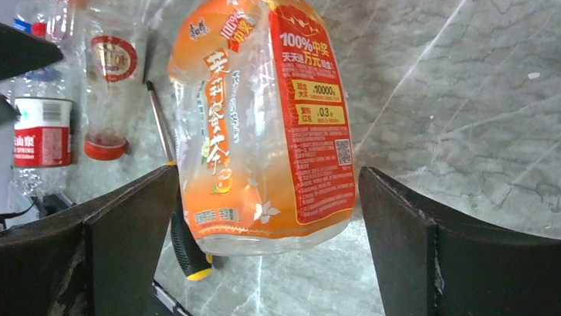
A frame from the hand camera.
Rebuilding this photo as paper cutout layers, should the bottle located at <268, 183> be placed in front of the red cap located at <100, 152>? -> yes
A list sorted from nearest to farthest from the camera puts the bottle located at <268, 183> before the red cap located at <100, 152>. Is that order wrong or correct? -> correct
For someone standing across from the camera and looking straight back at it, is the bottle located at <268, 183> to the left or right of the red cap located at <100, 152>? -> left
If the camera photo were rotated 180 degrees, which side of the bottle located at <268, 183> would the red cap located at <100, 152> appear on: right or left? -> right
